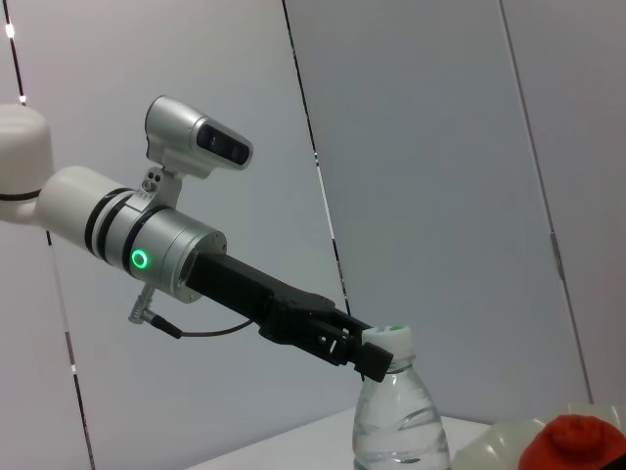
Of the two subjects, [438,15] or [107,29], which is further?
[107,29]

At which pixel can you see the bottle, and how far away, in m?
[399, 411], 0.364 m

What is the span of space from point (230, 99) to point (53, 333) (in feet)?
1.364

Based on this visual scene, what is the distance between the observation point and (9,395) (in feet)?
2.405

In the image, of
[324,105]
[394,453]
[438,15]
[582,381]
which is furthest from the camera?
[324,105]

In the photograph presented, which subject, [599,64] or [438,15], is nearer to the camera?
[599,64]

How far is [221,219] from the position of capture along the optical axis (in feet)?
2.875

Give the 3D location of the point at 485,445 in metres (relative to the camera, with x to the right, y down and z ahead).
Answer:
(0.141, 0.177, 0.506)

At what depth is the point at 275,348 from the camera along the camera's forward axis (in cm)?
88.9

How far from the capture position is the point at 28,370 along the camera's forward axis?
2.444ft

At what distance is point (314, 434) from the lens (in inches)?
32.85

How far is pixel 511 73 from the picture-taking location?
61.6cm

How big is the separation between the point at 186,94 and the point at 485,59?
443 millimetres

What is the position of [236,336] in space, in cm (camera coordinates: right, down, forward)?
(-12.2, 14.6, 86.6)

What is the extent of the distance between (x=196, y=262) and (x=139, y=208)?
0.182 ft

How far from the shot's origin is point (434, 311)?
77.9cm

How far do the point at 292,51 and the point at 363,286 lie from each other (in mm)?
397

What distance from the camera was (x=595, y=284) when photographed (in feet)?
1.880
